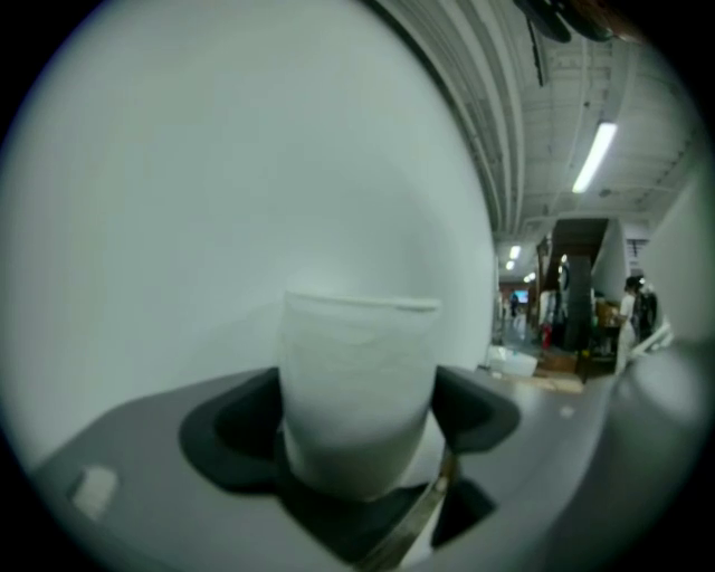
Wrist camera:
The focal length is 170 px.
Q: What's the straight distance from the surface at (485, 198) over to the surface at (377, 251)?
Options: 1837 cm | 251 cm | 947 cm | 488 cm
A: 251 cm
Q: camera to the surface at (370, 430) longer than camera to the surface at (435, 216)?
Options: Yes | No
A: No
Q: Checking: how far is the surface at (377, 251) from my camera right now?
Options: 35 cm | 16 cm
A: 16 cm
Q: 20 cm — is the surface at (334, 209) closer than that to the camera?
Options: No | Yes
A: Yes
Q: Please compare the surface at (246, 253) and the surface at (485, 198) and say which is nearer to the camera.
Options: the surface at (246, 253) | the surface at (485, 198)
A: the surface at (246, 253)
